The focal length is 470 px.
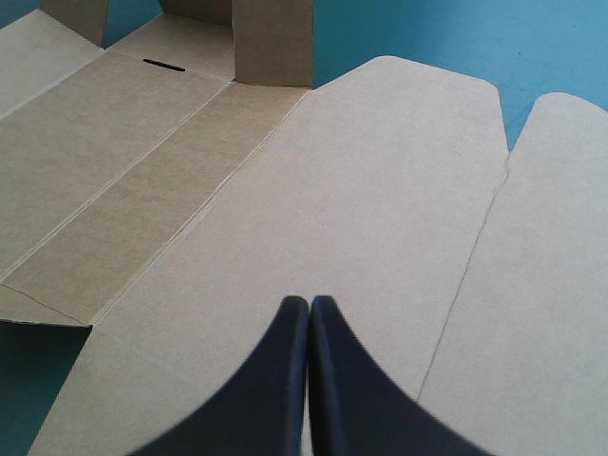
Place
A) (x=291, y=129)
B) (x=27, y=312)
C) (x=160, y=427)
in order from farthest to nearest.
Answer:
1. (x=291, y=129)
2. (x=27, y=312)
3. (x=160, y=427)

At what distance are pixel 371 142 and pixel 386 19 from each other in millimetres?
233

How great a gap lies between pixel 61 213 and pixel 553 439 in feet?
1.155

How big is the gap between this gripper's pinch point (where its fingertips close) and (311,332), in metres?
0.024

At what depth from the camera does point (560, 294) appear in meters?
0.290

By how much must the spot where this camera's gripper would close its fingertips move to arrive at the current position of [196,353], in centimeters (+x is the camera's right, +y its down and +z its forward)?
(-6.4, 5.4, 15.3)

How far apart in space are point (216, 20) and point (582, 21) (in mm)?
418

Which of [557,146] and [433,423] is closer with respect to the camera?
[433,423]

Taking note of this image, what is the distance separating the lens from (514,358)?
0.264 m

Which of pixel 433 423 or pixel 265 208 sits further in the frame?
pixel 265 208

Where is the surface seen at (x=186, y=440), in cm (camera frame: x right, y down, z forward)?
(-1.5, 3.0, 6.1)

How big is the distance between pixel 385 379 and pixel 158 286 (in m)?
0.254

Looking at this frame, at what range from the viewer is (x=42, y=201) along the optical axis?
1.220ft

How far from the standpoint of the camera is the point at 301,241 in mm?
329

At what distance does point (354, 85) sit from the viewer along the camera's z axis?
46.5 centimetres

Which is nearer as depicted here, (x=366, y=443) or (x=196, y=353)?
(x=366, y=443)

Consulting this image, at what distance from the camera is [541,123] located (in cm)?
40.5

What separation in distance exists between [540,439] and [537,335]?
0.059 metres

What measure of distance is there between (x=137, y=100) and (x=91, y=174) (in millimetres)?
109

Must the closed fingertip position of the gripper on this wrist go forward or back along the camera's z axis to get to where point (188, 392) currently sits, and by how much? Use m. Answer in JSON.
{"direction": "forward", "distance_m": 0.137}

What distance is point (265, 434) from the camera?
0.063m

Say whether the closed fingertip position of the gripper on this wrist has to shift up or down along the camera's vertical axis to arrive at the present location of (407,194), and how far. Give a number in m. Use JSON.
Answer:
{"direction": "up", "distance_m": 0.041}

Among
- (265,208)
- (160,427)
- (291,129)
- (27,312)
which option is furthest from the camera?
(291,129)

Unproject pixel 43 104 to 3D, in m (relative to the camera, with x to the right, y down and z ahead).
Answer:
(-0.258, -0.100, 0.471)

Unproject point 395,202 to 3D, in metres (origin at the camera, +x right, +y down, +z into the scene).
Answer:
(0.069, -0.002, 0.351)

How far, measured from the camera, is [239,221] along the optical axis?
346mm

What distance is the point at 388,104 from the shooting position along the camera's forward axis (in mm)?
439
